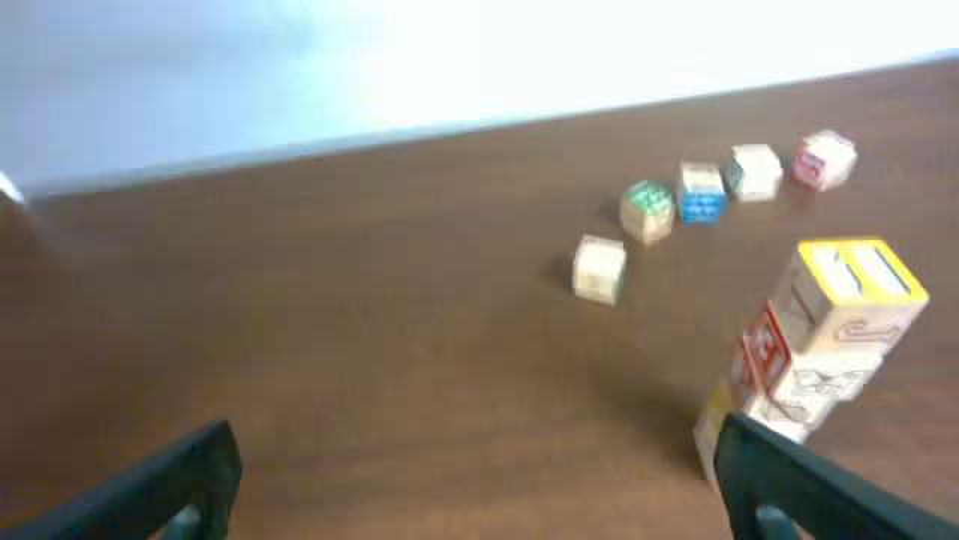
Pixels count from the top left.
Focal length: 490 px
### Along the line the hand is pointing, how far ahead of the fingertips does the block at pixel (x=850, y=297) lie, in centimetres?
6.8 centimetres.

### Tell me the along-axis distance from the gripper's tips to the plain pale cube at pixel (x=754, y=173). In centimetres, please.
33.1 centimetres.

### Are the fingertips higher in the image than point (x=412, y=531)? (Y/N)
Y.

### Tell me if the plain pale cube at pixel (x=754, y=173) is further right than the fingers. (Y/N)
Y.

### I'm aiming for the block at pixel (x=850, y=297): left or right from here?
Right.

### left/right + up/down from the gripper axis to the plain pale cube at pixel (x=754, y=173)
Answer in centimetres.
23.0 centimetres right, 3.3 centimetres down.

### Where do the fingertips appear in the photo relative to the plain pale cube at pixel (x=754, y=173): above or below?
Below.

